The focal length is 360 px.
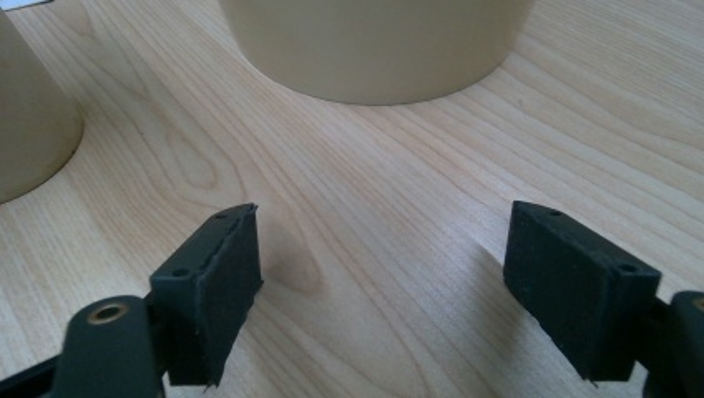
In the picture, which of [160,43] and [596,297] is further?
[160,43]

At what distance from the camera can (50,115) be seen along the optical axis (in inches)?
4.63

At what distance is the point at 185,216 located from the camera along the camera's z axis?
0.374ft

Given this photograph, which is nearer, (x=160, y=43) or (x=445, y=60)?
(x=445, y=60)

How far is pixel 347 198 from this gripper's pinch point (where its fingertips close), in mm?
13

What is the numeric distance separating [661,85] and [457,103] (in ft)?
0.27

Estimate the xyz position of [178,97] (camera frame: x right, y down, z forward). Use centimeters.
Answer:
(-6.7, -4.0, 14.0)

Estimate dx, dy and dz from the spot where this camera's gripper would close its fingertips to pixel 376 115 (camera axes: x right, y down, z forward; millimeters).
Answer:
(0, -38, 22)

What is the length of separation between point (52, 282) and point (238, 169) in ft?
0.20

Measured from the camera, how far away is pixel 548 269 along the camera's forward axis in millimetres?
73

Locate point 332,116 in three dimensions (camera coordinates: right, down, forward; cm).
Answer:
(-0.7, -3.0, 13.4)

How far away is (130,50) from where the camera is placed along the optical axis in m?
0.15

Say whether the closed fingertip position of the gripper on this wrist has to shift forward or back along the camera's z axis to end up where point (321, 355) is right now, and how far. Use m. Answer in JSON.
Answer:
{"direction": "back", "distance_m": 0.019}

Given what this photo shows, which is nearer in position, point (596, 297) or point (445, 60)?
point (596, 297)

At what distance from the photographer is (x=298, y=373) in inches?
3.59

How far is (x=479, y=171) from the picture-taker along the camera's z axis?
12.2 centimetres

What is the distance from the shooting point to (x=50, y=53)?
15.3cm

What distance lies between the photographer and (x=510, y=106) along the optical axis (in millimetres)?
137

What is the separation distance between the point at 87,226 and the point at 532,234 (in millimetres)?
127

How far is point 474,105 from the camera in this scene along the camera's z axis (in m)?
0.14

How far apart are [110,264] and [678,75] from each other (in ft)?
0.71

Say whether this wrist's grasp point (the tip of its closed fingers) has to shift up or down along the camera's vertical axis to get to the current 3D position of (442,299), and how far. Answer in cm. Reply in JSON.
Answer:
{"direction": "down", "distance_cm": 2.2}

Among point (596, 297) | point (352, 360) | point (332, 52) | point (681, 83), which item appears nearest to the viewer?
point (596, 297)

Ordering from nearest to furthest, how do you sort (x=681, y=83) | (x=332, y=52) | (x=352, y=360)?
1. (x=352, y=360)
2. (x=332, y=52)
3. (x=681, y=83)

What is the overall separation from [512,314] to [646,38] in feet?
0.47

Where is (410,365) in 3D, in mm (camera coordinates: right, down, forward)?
(15, 43, 92)

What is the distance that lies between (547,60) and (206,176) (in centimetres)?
14.3
